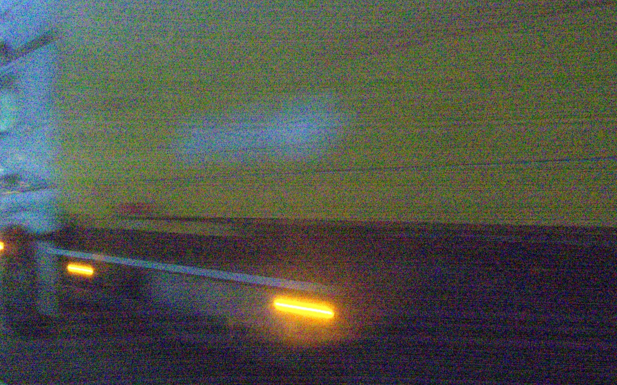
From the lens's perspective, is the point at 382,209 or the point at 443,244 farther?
the point at 443,244

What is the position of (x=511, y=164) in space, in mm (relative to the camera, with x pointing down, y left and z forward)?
(-129, -958, 1841)

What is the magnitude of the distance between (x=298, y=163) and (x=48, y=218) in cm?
319

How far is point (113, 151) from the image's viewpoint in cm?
335

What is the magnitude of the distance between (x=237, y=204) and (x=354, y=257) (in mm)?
1060

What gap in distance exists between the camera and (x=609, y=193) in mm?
1687

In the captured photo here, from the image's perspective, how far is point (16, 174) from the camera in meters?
4.24

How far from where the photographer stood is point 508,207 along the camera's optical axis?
1.84 meters

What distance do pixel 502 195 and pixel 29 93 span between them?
493cm

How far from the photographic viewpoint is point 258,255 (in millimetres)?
3494

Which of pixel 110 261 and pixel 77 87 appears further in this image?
pixel 77 87

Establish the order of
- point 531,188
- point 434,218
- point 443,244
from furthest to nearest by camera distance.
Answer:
point 443,244 > point 434,218 > point 531,188

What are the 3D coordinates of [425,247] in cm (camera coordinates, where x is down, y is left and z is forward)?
(38, -82, 267)

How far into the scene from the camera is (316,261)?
321cm

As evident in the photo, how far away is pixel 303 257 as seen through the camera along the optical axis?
10.8 feet

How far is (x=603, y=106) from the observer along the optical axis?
1701mm

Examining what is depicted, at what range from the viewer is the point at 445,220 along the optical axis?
76.9 inches

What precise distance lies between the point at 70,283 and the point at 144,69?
2.20m

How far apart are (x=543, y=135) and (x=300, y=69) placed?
1.36 m

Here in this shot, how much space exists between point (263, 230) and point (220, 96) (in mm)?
990

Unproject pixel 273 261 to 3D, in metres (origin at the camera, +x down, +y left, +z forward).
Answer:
(0.62, 0.33, 3.46)

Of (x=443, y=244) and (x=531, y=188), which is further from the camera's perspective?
(x=443, y=244)

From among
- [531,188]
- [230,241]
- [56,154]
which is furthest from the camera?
[56,154]
